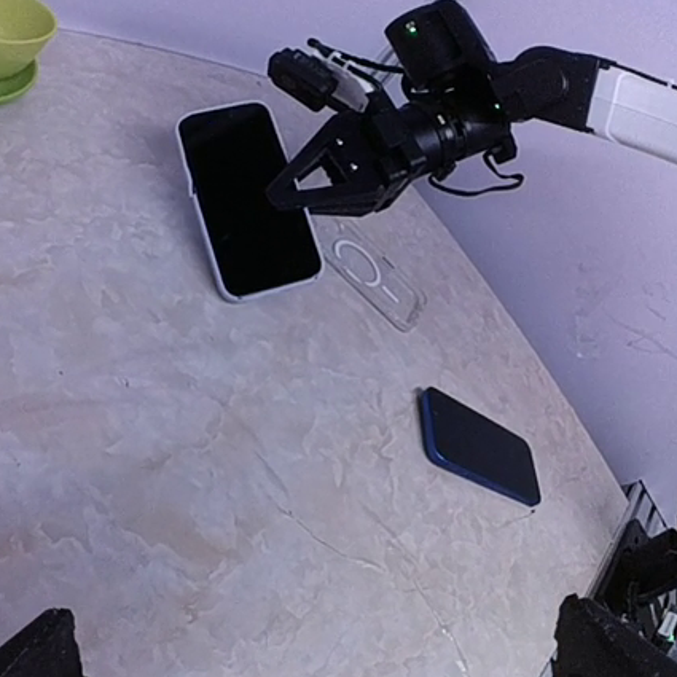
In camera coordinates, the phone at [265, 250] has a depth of 15 inches.
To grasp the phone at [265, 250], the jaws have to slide left.
